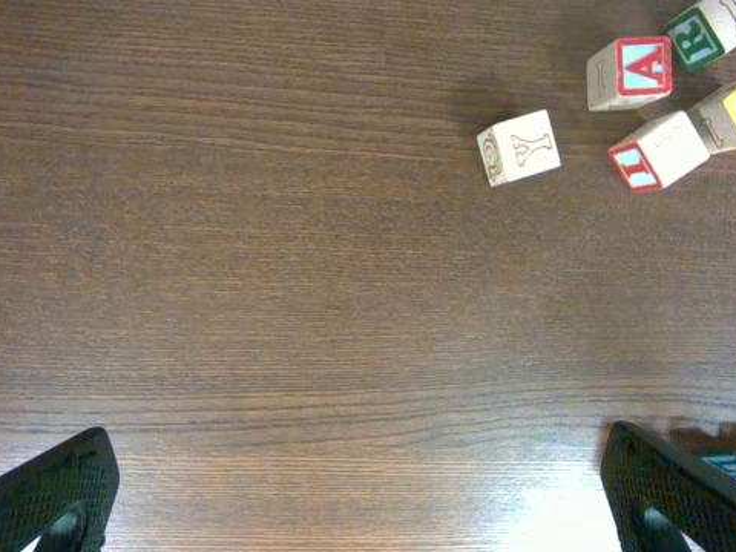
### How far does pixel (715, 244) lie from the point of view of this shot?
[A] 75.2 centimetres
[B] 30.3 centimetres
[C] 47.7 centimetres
[B]

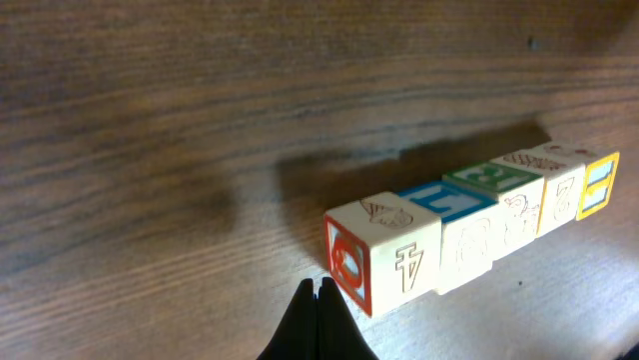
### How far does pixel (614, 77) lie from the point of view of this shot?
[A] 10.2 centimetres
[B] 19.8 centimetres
[B]

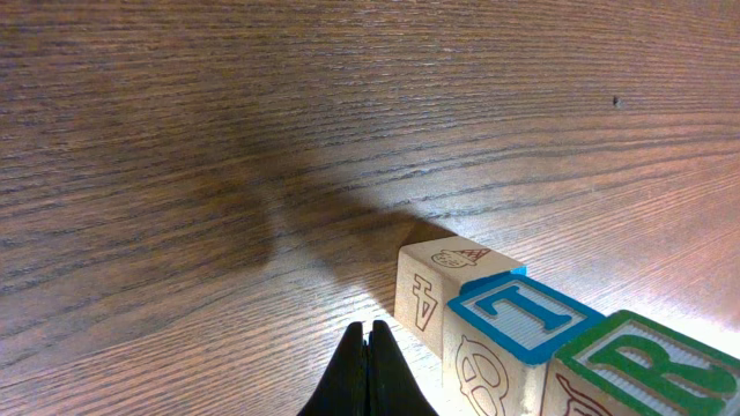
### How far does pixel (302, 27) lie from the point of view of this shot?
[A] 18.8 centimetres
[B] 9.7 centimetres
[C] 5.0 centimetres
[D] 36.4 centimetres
[B]

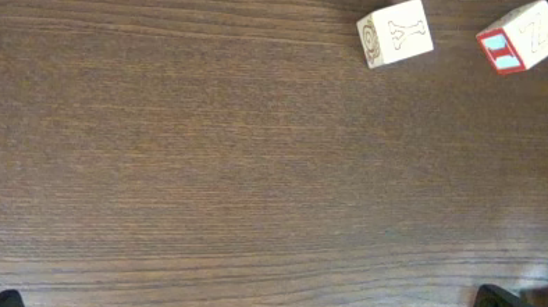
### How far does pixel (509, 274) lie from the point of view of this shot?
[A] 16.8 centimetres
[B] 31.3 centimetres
[B]

